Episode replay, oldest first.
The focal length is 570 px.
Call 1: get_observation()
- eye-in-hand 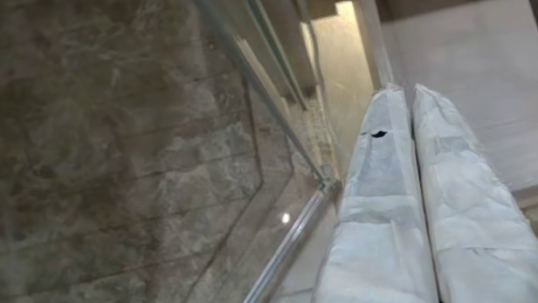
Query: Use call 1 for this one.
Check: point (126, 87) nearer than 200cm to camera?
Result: yes
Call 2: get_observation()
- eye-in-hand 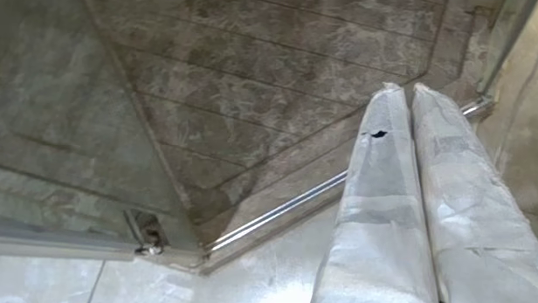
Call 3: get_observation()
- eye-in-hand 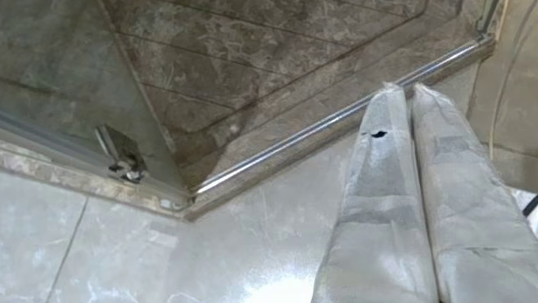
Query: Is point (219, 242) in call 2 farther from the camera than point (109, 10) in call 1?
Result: no
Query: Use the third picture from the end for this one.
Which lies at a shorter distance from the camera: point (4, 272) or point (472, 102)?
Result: point (472, 102)
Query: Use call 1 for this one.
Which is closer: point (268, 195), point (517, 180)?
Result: point (517, 180)
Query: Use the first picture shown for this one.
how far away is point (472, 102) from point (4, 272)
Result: 80.6cm
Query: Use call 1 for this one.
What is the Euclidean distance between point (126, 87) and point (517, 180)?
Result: 69.1cm
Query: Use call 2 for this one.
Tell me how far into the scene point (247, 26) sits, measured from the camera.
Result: 102.9cm
